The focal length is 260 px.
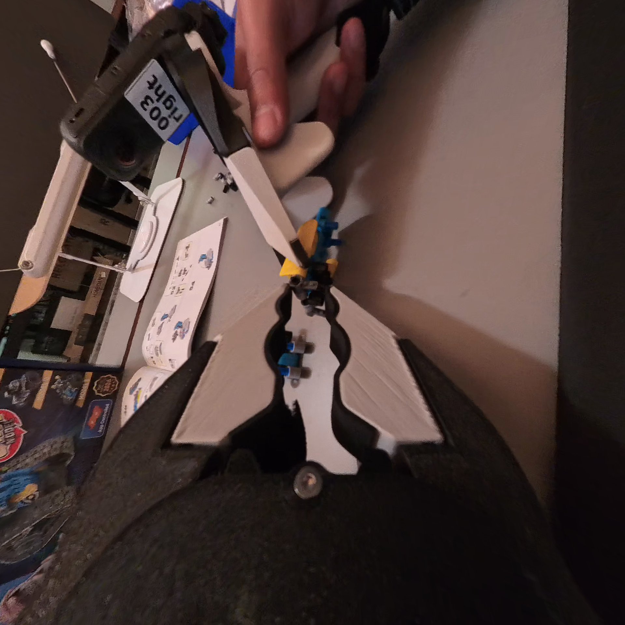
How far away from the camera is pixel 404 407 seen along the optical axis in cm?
7.1

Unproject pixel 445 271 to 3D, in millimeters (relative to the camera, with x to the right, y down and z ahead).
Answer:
(69, -21, 137)

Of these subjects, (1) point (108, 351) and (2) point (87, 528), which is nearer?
(2) point (87, 528)

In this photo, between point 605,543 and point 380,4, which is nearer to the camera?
point 605,543

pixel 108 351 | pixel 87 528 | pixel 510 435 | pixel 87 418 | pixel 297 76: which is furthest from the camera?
pixel 108 351

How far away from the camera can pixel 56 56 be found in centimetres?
31.8

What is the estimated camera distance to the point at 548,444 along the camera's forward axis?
0.098m

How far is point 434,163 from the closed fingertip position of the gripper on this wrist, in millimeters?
103

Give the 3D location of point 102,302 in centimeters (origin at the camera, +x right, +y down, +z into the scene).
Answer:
(-259.2, -12.2, 322.9)

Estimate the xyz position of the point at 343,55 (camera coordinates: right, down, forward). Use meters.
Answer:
(0.019, -0.156, 0.159)

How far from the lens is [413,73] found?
0.181 meters

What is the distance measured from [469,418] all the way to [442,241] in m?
0.103

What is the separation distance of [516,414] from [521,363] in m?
0.021

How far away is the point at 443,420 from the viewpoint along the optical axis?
6.8 cm

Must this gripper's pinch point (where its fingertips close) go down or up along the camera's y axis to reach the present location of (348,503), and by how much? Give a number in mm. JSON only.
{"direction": "down", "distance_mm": 50}

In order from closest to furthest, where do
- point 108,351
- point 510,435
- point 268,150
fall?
1. point 510,435
2. point 268,150
3. point 108,351

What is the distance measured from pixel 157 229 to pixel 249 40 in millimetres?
408

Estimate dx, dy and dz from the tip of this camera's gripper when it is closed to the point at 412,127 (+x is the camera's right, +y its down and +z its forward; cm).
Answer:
(6.5, -10.7, 1.9)

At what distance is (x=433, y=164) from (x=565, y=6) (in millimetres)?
86

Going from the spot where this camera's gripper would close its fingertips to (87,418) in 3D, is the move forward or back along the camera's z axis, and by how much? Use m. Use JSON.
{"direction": "forward", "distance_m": 0.221}

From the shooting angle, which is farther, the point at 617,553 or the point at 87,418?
the point at 87,418

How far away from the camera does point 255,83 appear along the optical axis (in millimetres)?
135

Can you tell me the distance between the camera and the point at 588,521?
0.262 ft

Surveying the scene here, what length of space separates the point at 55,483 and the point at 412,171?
0.544 meters

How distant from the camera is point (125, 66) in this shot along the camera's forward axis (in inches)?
6.39

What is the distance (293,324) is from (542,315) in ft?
0.468

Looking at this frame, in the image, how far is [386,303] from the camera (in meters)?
0.154
